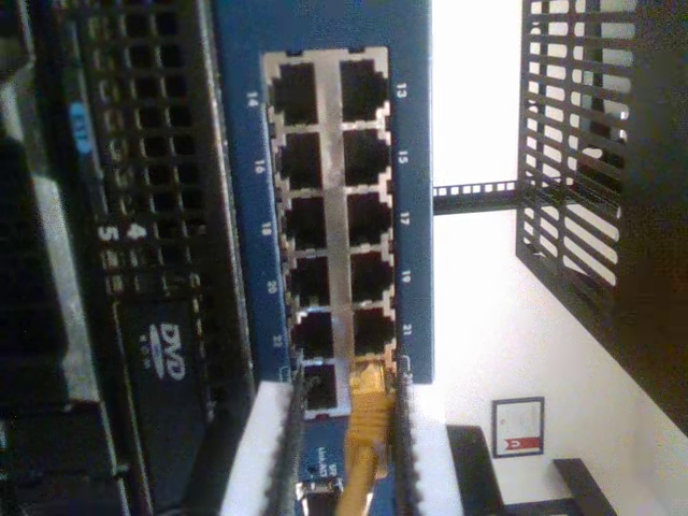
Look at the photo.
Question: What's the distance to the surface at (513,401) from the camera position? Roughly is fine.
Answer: 370 cm.

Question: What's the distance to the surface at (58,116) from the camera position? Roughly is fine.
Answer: 12 cm.

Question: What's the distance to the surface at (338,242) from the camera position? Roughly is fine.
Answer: 15 cm.

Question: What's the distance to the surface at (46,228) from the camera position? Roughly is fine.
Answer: 13 cm.

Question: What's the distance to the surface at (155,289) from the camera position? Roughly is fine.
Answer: 14 cm.

